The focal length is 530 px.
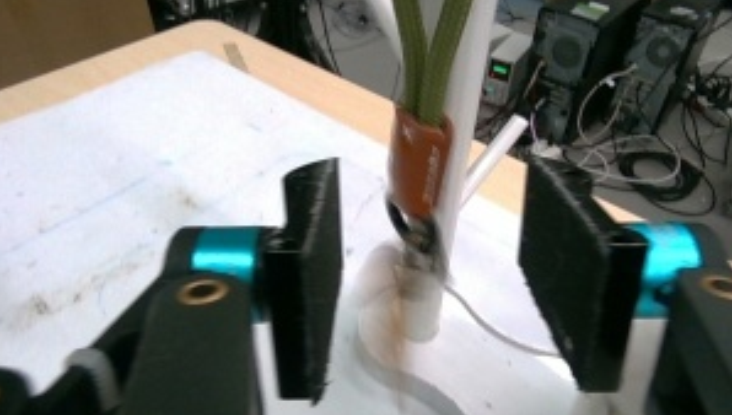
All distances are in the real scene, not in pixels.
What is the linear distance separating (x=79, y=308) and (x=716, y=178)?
57.77 inches

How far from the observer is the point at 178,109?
418 mm

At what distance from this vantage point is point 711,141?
1.436m

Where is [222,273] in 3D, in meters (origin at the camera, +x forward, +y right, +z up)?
(0.081, -0.022, -0.010)

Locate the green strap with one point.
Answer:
(433, 50)

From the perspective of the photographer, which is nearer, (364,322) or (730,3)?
(364,322)

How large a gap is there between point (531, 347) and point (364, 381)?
78 mm

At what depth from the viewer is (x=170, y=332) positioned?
2.68 inches

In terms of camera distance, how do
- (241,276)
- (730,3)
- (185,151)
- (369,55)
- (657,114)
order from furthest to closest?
1. (730,3)
2. (369,55)
3. (657,114)
4. (185,151)
5. (241,276)

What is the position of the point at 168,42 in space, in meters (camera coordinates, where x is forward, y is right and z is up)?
(0.520, -0.187, 0.155)

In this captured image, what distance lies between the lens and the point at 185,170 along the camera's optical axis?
36.1cm

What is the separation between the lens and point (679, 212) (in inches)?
47.78

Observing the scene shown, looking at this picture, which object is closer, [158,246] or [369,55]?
[158,246]

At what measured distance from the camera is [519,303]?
0.266 m

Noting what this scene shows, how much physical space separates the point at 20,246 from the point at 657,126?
5.043 feet

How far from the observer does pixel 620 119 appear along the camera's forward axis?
4.881 ft

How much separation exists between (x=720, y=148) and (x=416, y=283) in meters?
1.527

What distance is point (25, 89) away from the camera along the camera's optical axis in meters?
0.448
